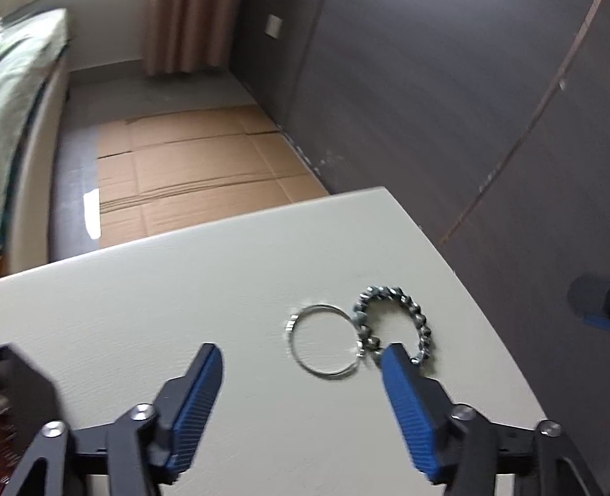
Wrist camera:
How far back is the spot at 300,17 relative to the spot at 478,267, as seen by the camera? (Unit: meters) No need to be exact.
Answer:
about 0.30 meters
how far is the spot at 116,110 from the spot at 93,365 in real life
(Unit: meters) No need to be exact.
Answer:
about 1.28 meters
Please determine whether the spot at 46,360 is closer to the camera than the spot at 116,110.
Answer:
yes
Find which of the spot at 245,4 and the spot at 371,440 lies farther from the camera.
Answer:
the spot at 245,4
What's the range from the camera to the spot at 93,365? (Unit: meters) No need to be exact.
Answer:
about 0.15 meters
